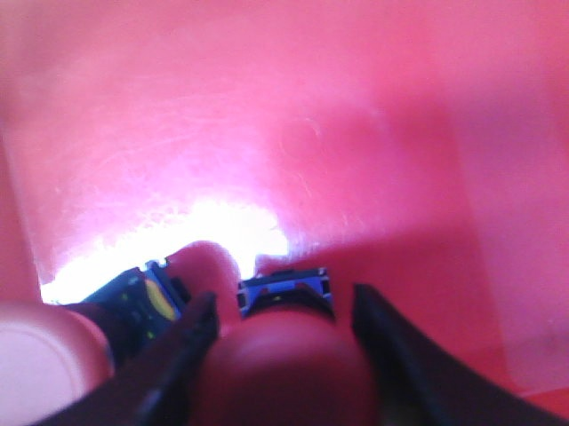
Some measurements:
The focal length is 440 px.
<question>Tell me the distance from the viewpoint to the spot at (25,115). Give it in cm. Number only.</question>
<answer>16.9</answer>
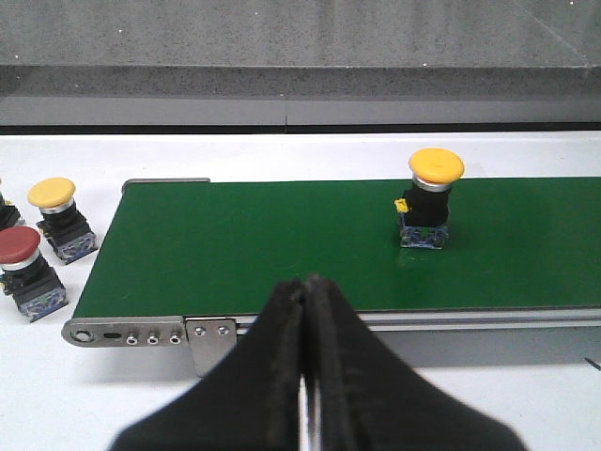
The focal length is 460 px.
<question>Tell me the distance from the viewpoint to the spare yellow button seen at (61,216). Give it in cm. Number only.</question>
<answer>41.0</answer>
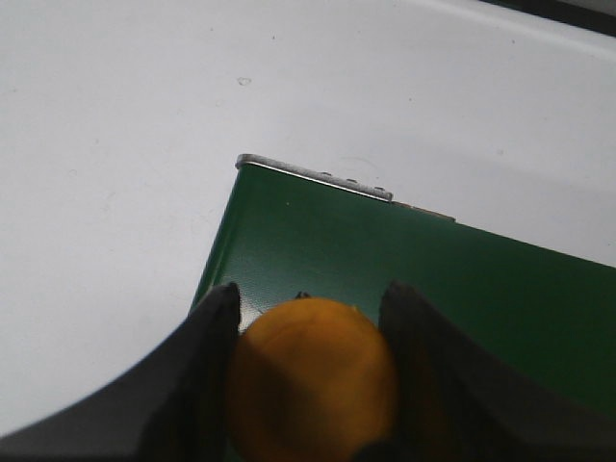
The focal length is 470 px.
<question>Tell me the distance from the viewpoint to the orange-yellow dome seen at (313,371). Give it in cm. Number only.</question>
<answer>10.3</answer>
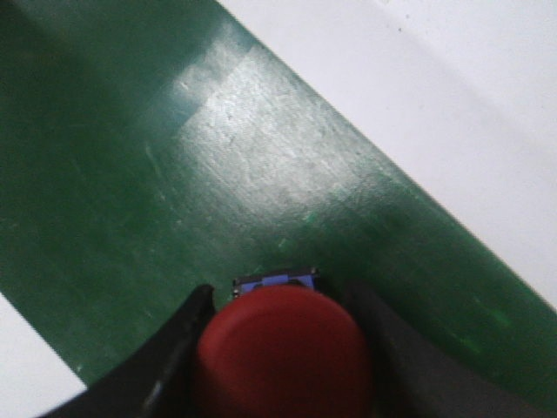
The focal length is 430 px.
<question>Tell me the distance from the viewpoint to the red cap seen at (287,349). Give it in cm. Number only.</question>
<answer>8.4</answer>
